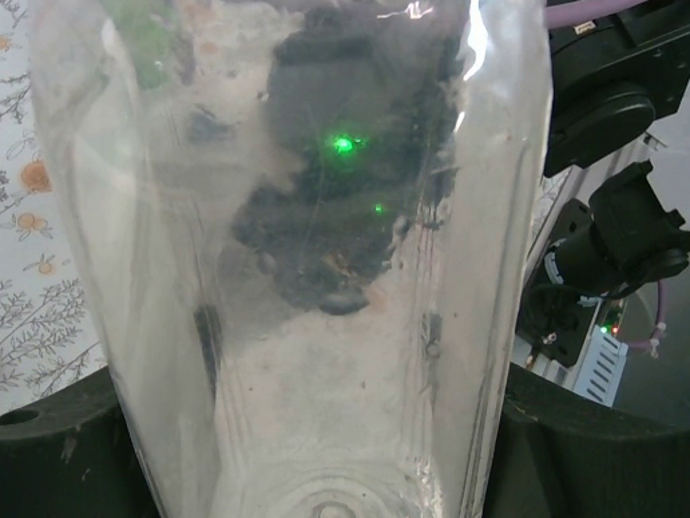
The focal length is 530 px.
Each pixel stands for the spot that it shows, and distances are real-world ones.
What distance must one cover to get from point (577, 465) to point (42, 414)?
0.071 meters

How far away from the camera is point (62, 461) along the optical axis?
0.061m

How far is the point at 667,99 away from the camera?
22.9 centimetres

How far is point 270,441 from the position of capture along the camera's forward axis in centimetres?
6.2

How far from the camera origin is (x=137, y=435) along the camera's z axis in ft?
0.275

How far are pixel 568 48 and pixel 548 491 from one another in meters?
0.195

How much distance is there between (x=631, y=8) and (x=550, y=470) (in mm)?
210

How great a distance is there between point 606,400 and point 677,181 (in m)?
0.209

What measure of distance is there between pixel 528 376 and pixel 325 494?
0.165 feet

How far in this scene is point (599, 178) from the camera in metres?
0.641

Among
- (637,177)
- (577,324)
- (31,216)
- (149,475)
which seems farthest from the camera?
(577,324)

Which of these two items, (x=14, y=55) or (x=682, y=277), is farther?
(x=682, y=277)

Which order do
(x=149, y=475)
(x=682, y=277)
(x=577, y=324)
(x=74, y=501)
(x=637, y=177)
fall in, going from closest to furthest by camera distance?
(x=74, y=501)
(x=149, y=475)
(x=637, y=177)
(x=577, y=324)
(x=682, y=277)

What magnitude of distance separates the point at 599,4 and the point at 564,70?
0.026m

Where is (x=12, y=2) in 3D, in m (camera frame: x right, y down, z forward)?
(-0.309, -0.239, 0.463)

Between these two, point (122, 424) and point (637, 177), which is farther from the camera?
point (637, 177)

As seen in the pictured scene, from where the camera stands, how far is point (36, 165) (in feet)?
1.314

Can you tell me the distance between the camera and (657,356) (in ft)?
1.773

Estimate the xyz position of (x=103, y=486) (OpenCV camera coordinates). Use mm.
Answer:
(-34, 32, 72)

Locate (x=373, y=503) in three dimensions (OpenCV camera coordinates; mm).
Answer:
(3, 28, 61)

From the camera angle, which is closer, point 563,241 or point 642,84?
point 642,84

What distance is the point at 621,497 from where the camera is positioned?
53 millimetres

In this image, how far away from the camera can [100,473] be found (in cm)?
7.1
